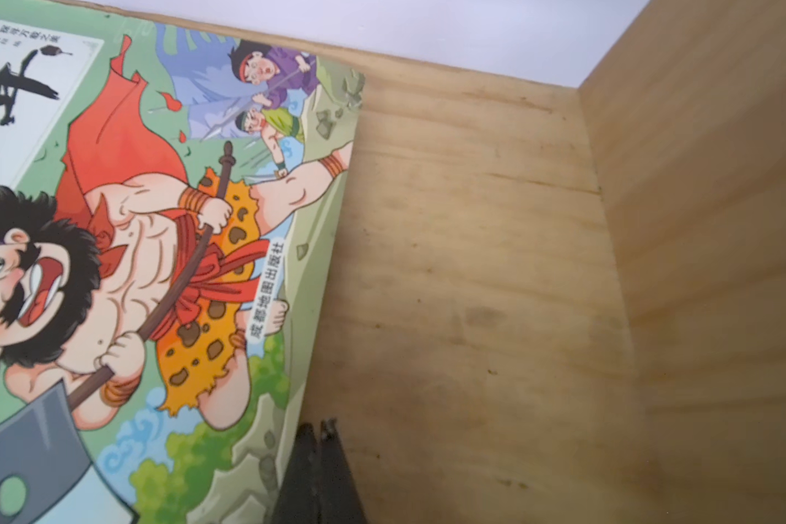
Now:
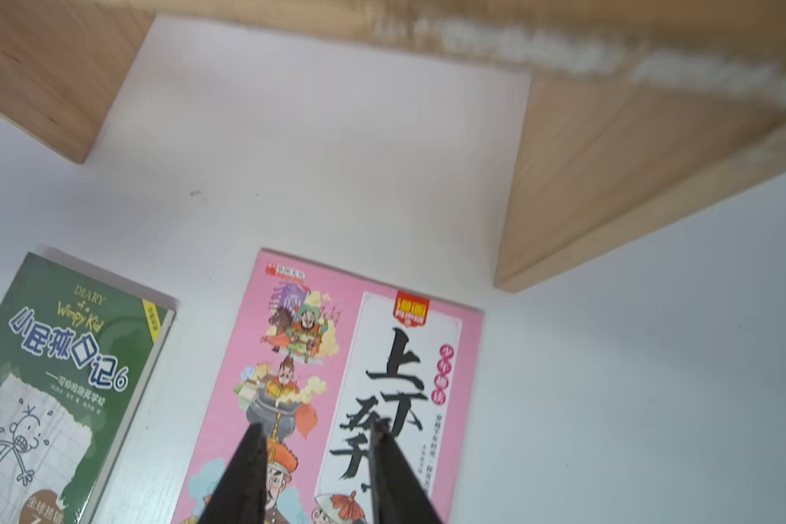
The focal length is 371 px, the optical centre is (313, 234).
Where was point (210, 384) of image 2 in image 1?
out of view
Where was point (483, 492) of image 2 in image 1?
out of view
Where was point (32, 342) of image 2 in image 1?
out of view
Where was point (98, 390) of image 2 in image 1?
out of view
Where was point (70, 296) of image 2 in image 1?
out of view
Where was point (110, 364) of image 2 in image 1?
out of view
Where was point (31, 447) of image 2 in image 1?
out of view
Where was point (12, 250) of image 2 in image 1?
out of view
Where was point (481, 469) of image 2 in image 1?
out of view
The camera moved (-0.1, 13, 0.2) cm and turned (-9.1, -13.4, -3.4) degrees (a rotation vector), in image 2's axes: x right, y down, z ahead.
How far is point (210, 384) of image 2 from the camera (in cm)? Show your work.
In image 1: out of view, so can't triangulate
Depth by eye ≈ 27.7 cm
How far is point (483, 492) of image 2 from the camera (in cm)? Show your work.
In image 1: out of view, so can't triangulate
Depth by eye ≈ 23.0 cm
